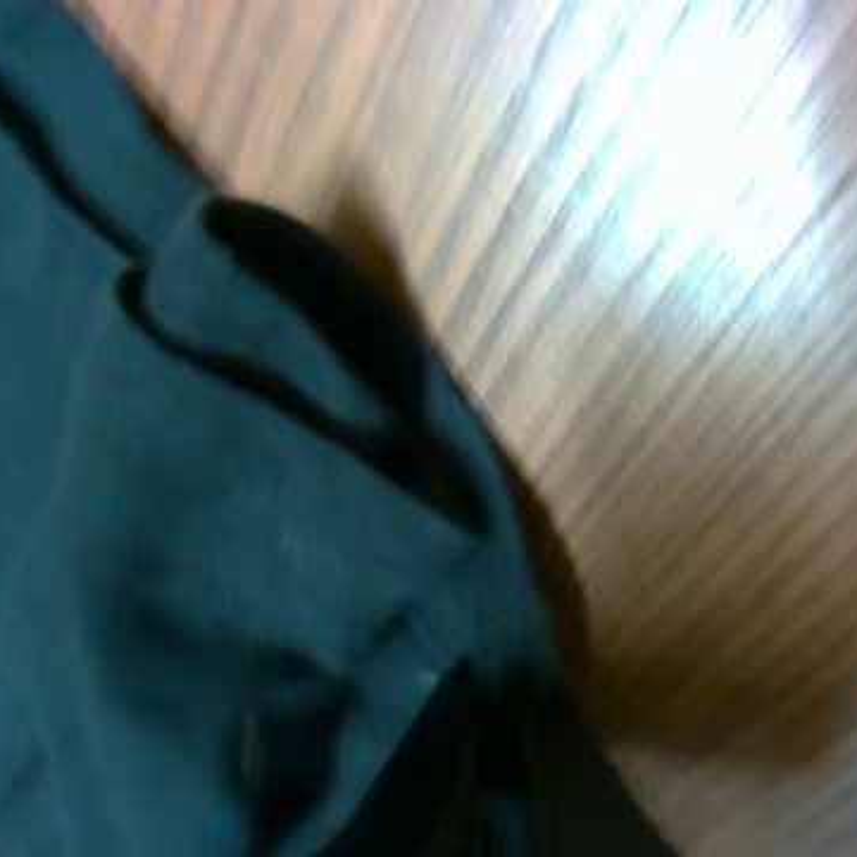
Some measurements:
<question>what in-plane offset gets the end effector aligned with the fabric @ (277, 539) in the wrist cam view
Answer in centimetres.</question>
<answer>left by 2.9 / up by 1.5</answer>
